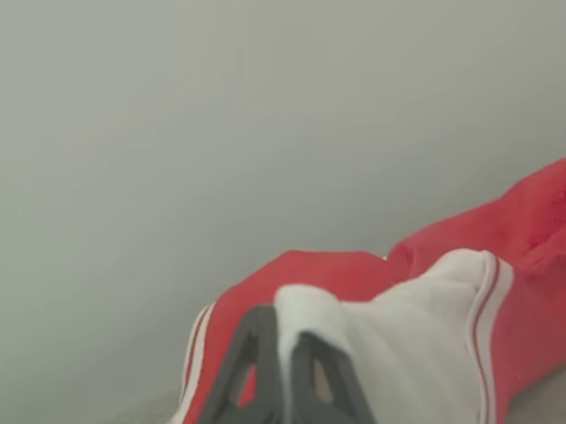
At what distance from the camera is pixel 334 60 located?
0.435 metres

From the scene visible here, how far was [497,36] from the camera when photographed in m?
0.456

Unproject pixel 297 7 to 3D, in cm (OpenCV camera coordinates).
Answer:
(1.0, -13.0, 41.3)

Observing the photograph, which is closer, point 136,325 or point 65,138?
point 65,138

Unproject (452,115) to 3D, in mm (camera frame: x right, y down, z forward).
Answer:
(130, -73, 477)

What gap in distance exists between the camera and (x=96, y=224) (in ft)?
1.473

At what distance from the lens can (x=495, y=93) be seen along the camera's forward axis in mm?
478

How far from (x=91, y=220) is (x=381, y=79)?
8.94 inches

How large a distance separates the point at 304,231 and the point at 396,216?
7.8cm

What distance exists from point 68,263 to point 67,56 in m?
0.148

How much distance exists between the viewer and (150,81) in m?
0.413

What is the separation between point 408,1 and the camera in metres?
0.429

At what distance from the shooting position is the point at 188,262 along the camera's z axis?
48.0 centimetres

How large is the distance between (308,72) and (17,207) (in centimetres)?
21.7

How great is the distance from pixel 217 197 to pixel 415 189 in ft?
0.521

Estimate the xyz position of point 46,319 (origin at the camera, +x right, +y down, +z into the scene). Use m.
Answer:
(-0.179, 0.082, 0.475)

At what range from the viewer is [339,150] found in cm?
46.7

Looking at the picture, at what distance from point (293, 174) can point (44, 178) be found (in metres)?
0.171

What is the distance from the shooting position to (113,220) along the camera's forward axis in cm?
45.0
